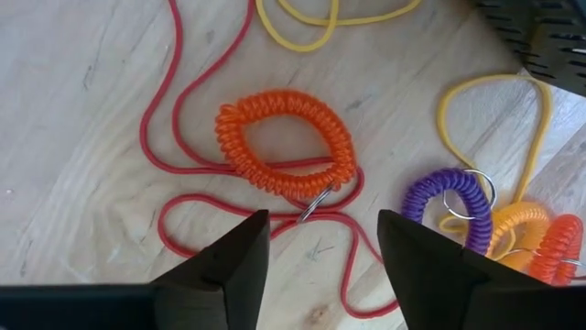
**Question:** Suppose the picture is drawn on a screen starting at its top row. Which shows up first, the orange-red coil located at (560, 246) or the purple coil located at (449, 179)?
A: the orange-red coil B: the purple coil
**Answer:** B: the purple coil

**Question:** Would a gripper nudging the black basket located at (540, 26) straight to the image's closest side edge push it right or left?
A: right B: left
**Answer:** A: right

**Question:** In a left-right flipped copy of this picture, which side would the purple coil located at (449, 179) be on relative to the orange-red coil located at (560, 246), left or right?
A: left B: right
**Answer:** B: right

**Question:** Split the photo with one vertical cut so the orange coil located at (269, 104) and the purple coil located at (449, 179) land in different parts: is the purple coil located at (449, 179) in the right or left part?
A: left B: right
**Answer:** B: right

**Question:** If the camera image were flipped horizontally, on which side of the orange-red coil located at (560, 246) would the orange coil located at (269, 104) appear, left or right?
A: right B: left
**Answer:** A: right

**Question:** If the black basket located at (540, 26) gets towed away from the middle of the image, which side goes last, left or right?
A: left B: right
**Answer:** A: left

